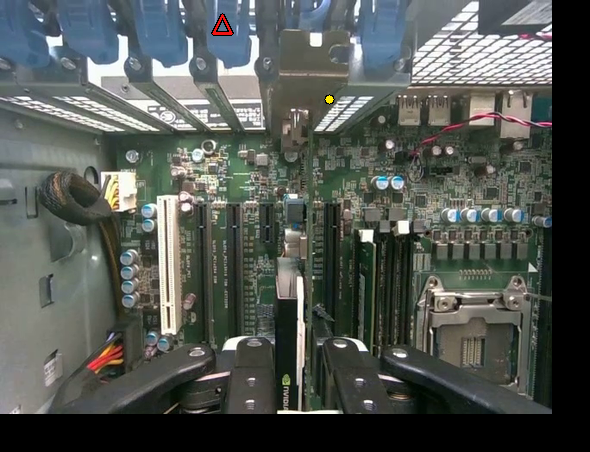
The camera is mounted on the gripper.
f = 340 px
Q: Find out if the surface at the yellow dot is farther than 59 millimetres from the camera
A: Yes.
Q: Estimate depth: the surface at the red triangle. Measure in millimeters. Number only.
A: 90
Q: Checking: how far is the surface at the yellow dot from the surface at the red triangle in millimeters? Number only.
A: 52
